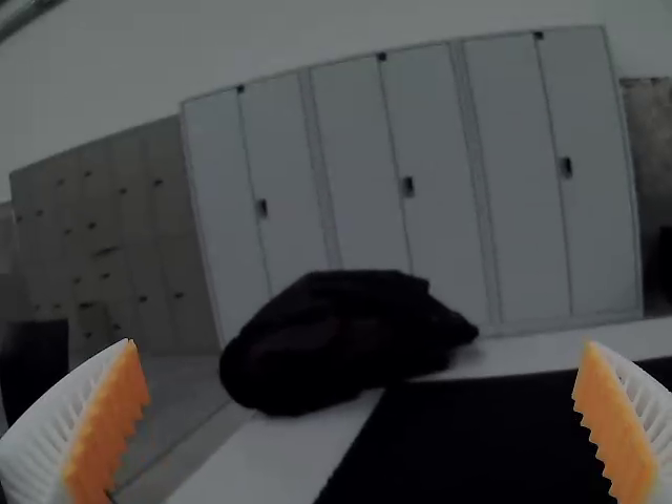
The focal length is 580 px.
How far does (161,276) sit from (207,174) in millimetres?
900

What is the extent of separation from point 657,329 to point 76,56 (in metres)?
5.14

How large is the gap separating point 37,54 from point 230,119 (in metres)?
2.62

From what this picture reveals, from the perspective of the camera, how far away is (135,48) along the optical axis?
14.056 feet

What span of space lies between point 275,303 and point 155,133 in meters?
3.52

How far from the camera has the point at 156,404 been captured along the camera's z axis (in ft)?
10.77

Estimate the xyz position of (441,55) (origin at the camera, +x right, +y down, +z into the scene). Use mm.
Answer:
(475, -1311, 3432)

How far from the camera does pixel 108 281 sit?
172.04 inches

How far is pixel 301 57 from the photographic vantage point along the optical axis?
4044 millimetres

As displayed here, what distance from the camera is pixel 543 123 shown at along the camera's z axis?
3355 mm

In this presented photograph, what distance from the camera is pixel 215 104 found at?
12.832ft

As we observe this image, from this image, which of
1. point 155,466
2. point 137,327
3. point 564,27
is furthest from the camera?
point 137,327

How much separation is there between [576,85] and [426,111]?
99.1 cm

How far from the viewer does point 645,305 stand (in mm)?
3761

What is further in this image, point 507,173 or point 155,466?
point 507,173

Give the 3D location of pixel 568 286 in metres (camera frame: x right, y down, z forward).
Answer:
(1.297, 0.152, 3.518)

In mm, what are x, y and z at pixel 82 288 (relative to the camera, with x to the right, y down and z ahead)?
(-2452, 223, 4445)

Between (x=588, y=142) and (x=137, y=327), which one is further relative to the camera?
(x=137, y=327)

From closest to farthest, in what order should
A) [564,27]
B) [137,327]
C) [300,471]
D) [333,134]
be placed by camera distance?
[300,471], [564,27], [333,134], [137,327]

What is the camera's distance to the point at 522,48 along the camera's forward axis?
3283 mm

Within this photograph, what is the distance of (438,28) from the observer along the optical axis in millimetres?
3800

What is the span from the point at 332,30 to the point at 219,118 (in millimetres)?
1044

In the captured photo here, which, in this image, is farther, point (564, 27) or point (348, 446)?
point (564, 27)
